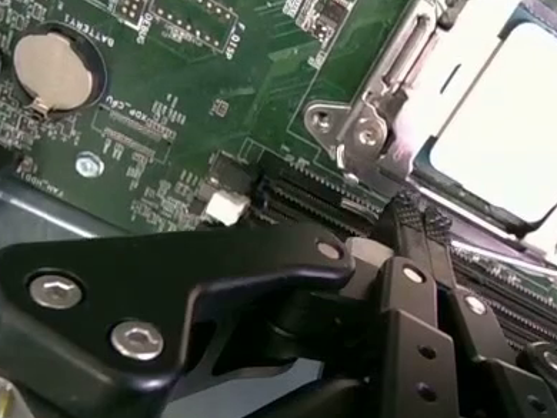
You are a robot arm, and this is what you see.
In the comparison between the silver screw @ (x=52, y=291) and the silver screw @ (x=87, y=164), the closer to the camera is the silver screw @ (x=52, y=291).
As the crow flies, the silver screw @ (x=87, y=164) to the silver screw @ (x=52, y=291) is 10 cm.
